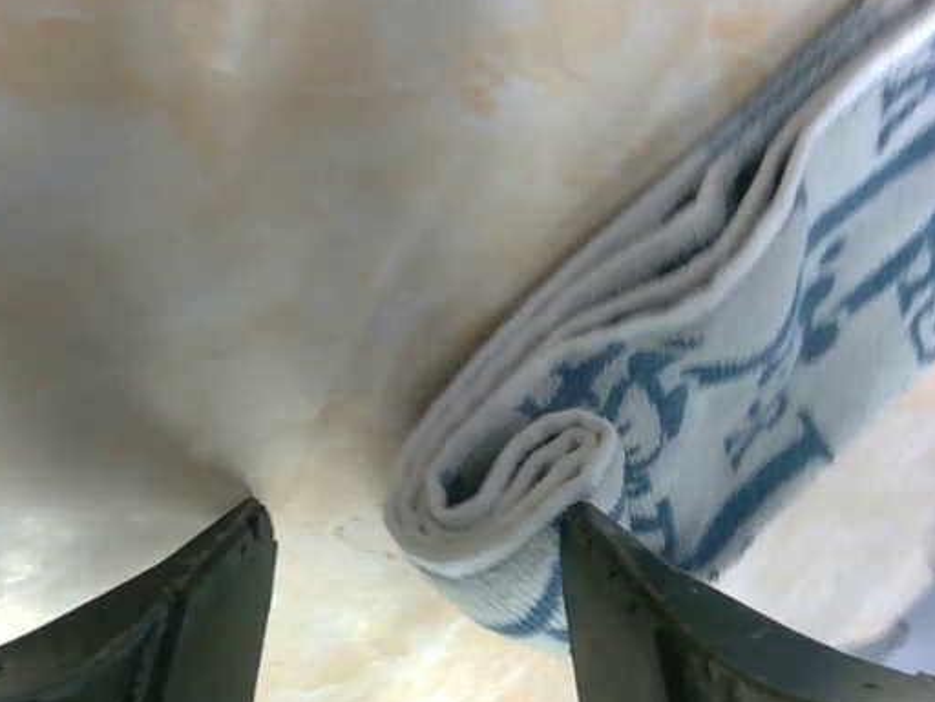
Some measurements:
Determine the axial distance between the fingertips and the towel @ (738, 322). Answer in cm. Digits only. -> 4.3
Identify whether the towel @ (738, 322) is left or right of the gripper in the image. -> right
